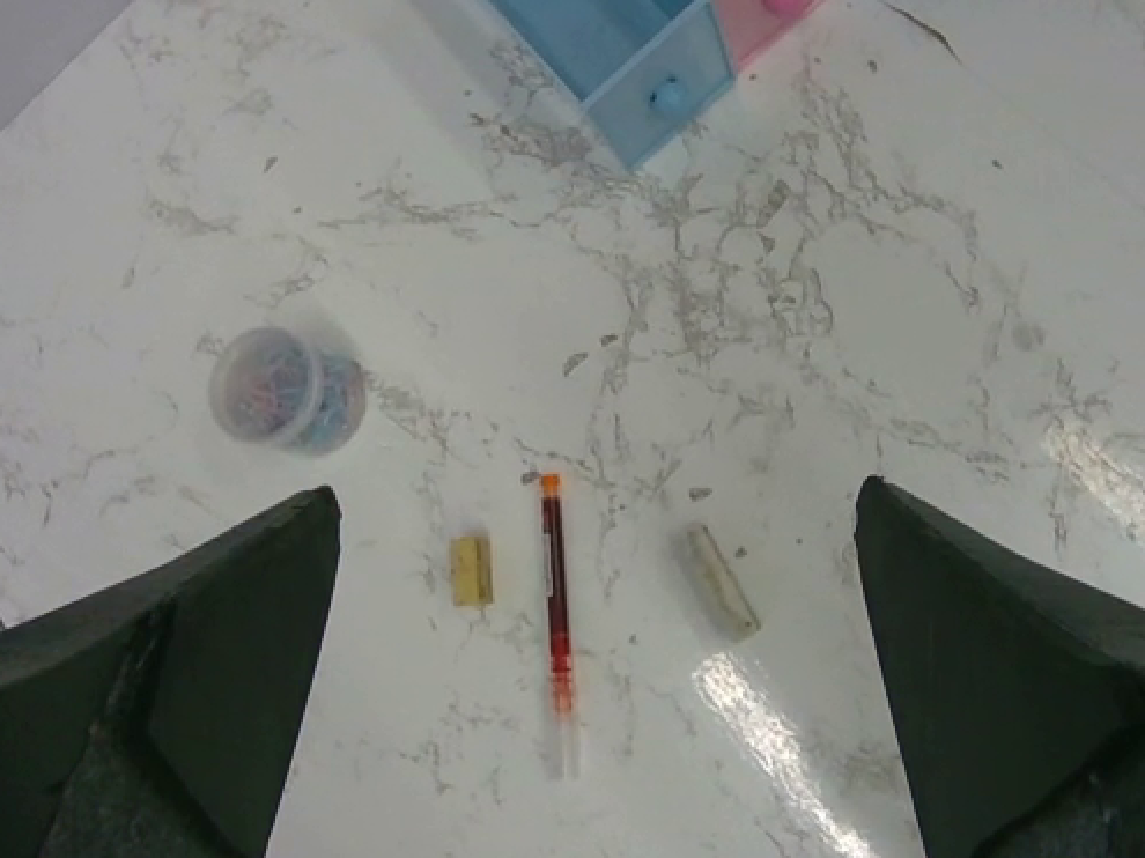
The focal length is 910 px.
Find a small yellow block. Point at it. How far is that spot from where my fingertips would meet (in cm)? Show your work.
Where the fingertips would meet: at (593, 505), depth ≈ 14.9 cm
Small yellow block: at (468, 570), depth ≈ 43.4 cm
Ahead = object depth - fingertip depth = 43.4 - 14.9 = 28.5 cm
Right of the fingertips ≈ -6.3 cm
Down from the fingertips ≈ 6.7 cm
Straight-line distance = sqrt(ahead^2 + right^2 + down^2) = sqrt(28.5^2 + (-6.3)^2 + 6.7^2) = 29.9 cm
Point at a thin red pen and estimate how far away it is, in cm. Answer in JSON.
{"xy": [556, 609], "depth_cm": 42.9}
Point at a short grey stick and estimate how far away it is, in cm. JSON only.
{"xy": [722, 583], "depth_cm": 40.4}
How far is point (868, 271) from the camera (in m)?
0.43
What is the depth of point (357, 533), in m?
0.47
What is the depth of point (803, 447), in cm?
42.4
